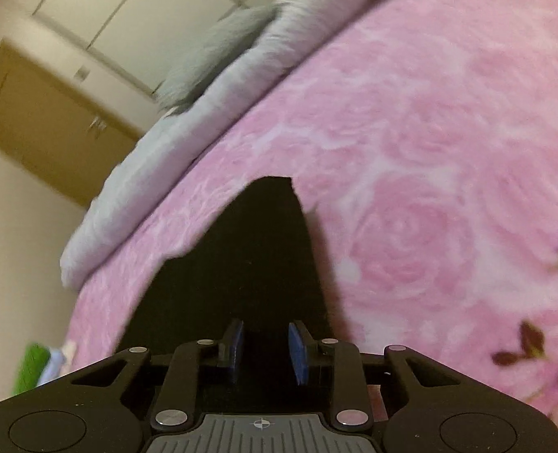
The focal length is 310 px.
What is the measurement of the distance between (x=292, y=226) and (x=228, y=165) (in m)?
0.377

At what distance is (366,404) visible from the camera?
0.199ft

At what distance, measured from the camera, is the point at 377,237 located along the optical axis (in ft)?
0.761

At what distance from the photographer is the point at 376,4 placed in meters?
0.551

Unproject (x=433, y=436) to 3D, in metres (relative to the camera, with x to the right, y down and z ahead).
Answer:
(0.032, 0.041, 0.045)

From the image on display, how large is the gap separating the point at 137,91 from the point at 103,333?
175.0 cm

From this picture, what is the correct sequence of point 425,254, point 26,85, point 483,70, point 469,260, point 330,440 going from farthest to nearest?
1. point 26,85
2. point 483,70
3. point 425,254
4. point 469,260
5. point 330,440

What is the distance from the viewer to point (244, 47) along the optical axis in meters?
0.682

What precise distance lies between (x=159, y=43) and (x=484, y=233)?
2.094 metres

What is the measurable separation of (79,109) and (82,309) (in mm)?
1582

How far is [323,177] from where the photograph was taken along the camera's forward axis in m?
0.340

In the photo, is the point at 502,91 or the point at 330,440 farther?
the point at 502,91

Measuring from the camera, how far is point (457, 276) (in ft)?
0.536

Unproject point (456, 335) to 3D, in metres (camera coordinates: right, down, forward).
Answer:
(0.099, 0.057, 0.141)

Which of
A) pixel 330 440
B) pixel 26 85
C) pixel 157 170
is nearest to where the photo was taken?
pixel 330 440

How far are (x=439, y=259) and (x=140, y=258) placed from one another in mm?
665

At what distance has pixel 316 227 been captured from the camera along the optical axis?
0.961ft

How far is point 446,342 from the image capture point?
14.3 centimetres

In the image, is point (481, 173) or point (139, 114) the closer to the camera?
point (481, 173)

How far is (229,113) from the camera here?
680 mm

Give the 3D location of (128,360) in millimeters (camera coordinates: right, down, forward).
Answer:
(-44, 38, 76)

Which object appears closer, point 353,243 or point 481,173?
point 481,173

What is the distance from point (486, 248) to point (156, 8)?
213.9 centimetres
